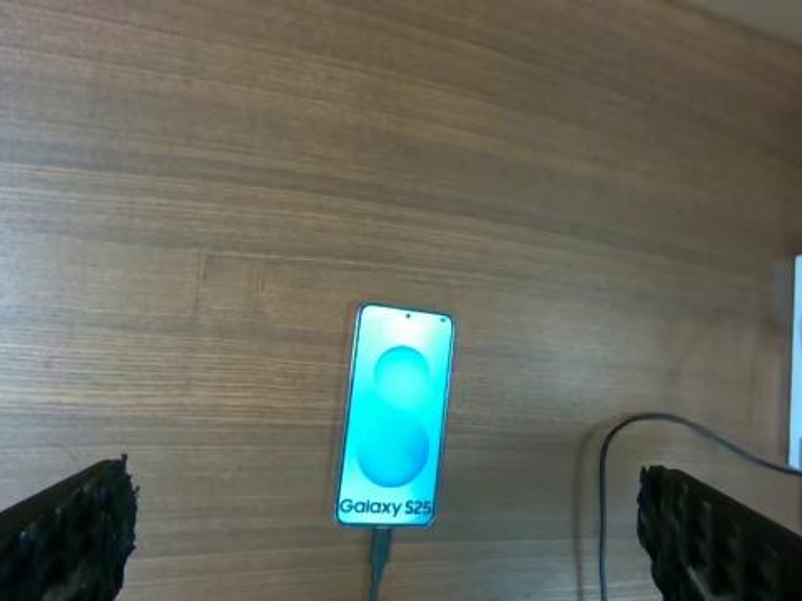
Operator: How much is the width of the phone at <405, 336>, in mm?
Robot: 68 mm
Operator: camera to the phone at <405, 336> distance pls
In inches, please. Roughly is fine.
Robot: 15 in
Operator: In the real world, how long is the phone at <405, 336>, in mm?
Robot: 145 mm
